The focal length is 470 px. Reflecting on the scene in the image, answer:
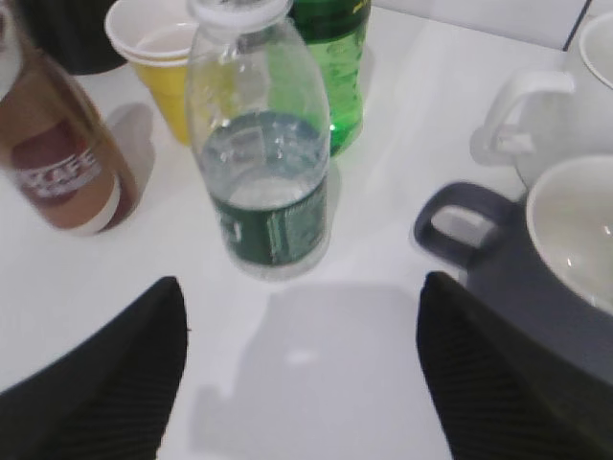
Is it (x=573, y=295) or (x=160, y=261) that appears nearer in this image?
(x=573, y=295)

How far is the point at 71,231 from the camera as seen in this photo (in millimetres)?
269

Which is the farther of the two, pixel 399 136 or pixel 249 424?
pixel 399 136

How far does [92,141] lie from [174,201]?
63 mm

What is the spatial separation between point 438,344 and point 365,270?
149 mm

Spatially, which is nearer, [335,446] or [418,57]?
[335,446]

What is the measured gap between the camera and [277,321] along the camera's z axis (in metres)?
0.239

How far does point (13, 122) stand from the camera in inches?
7.79

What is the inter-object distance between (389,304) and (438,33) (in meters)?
0.234

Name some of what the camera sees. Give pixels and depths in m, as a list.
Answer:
- dark grey mug (546, 268): 0.174 m

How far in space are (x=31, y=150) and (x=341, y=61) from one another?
16.1 centimetres

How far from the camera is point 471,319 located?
92mm

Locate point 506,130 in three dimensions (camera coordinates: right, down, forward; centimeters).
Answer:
(12.2, -5.1, 29.3)

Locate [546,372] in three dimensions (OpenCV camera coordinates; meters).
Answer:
(0.037, 0.025, 0.075)

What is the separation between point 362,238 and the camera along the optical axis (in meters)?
0.265

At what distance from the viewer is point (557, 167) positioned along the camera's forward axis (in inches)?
7.56

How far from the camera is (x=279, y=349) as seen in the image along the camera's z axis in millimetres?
232

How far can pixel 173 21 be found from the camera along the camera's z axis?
30.2cm
